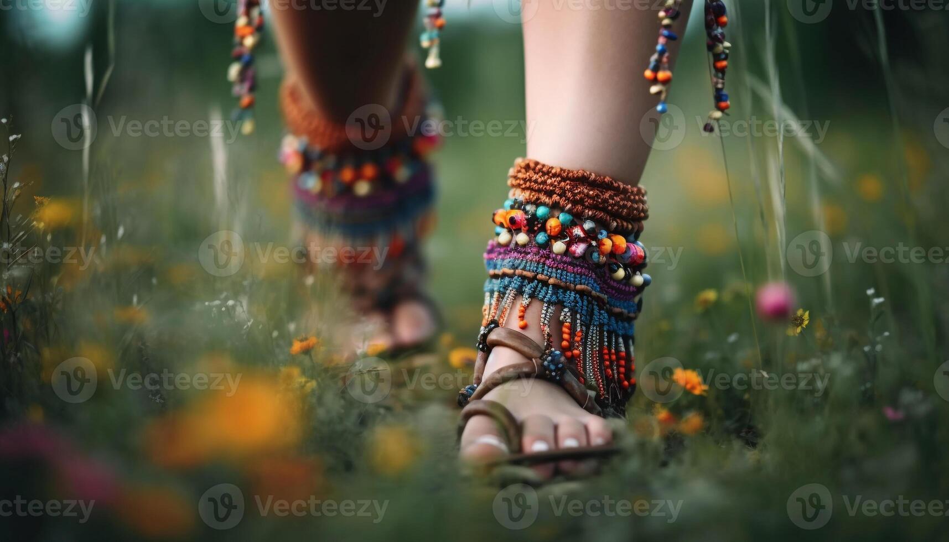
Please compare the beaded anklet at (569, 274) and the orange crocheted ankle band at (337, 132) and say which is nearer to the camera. beaded anklet
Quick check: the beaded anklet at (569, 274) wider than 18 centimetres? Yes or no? no
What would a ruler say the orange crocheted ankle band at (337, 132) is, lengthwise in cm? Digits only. 12.2
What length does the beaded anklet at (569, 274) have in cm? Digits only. 13.8
